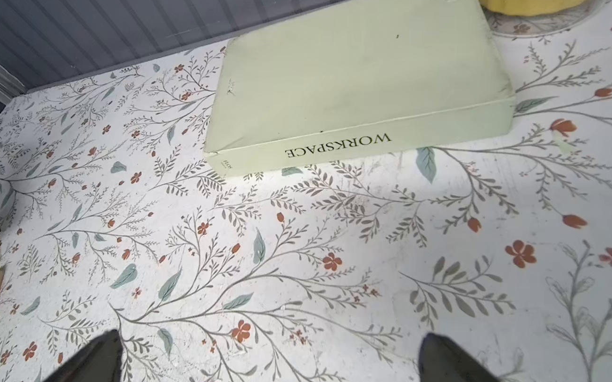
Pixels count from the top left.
[request] how far between point 108,4 and point 335,35
Report lengths in cm. Answer in JSON.
[reply] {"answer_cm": 44.9}
[request] how far between point 235,132 and point 252,368
Report lengths in cm. Answer in JSON.
[reply] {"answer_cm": 19.8}
[request] how far between point 227,112 and point 177,105
Report lengths in cm. Answer in JSON.
[reply] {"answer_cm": 15.1}
[request] distance camera point 235,132
Report lengths in cm. Answer in JSON.
[reply] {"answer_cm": 31.6}
